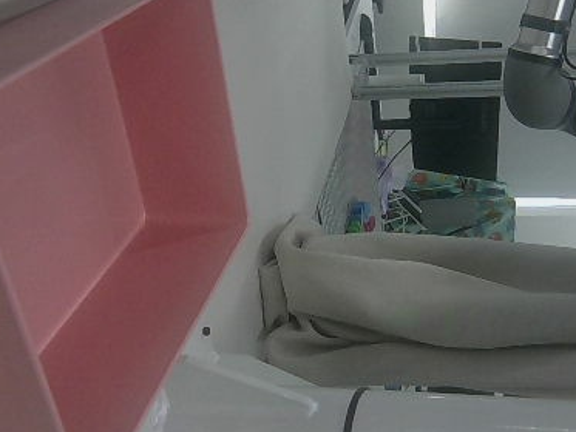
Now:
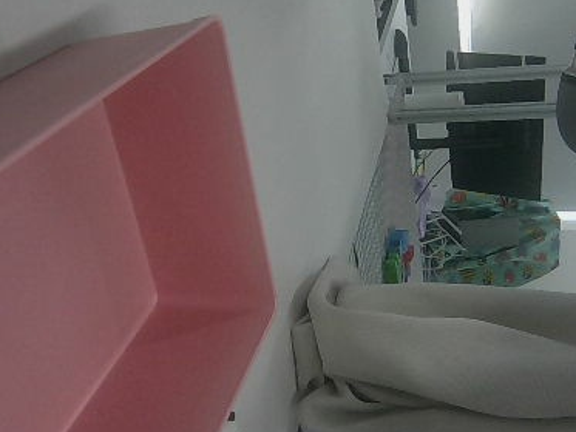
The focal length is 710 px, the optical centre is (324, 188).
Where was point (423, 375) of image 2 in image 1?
[377, 310]
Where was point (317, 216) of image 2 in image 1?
[284, 174]
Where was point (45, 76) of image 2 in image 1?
[66, 7]
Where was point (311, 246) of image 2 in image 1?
[278, 199]
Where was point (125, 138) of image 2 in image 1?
[122, 73]
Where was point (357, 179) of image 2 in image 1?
[321, 146]
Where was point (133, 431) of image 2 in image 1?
[130, 311]
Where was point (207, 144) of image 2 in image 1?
[193, 78]
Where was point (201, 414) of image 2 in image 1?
[187, 298]
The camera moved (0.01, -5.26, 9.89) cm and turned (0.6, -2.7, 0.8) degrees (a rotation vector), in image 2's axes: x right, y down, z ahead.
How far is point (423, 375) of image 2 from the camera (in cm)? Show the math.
Same point in image 1: (377, 310)
Lens distortion: small
Corrected for the turn = (377, 310) rotated by (-0.6, 2.7, -0.8) degrees = (413, 317)
Disparity in y = 317 - 375 = -58 px
Pixels from centre = 317 - 188 = 129 px
Depth = (focal length * move down - pixels from centre * move ahead) / disparity = (710 * (-5.26) - 129 * 9.89) / (-58) = (-3734.6 - 1275.81) / (-58) = -5010.41 / (-58) = 86.4 cm
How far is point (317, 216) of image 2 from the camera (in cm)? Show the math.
Same point in image 1: (284, 174)
Lens distortion: small
Corrected for the turn = (284, 174) rotated by (-0.6, 2.7, -0.8) degrees = (317, 182)
Disparity in y = 182 - 216 = -34 px
Pixels from centre = 182 - 188 = -6 px
Depth = (focal length * move down - pixels from centre * move ahead) / disparity = (710 * (-5.26) - (-6) * 9.89) / (-34) = (-3734.6 - (-59.34)) / (-34) = -3675.26 / (-34) = 108.1 cm
